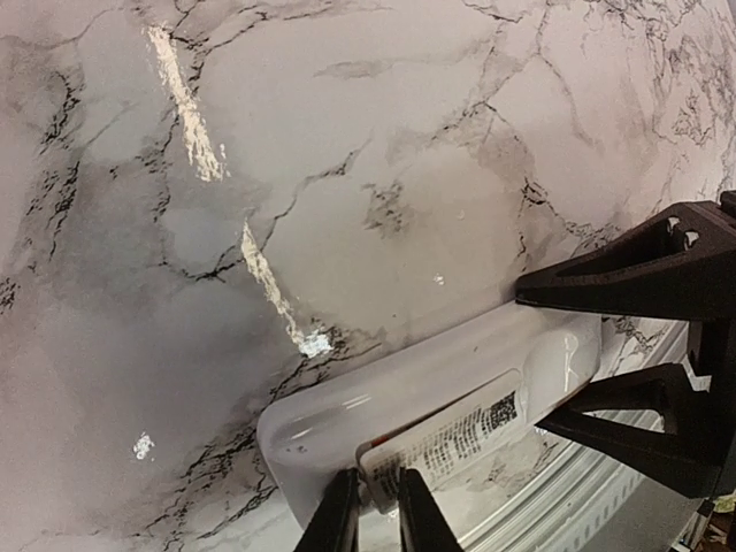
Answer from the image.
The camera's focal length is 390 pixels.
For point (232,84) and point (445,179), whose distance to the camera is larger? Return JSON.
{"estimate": "point (445,179)"}
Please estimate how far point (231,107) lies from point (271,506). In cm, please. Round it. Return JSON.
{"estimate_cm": 12}
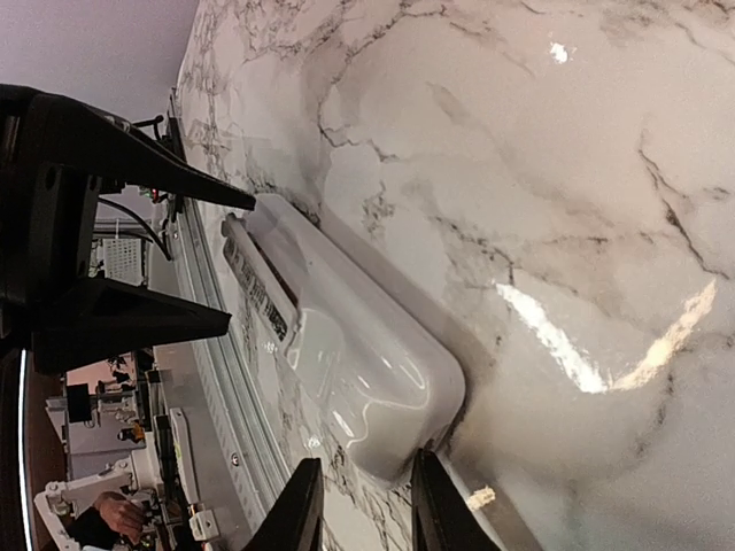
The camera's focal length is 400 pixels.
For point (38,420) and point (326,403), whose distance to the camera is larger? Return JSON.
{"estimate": "point (38,420)"}
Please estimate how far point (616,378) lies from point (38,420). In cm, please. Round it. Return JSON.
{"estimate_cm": 395}
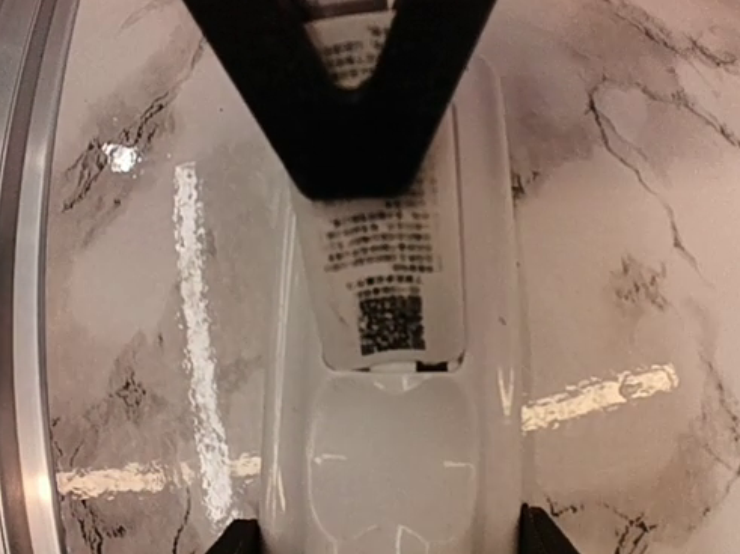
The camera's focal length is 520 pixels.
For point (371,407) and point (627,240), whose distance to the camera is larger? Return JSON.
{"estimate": "point (627,240)"}
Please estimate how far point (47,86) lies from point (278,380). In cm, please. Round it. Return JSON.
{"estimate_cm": 12}
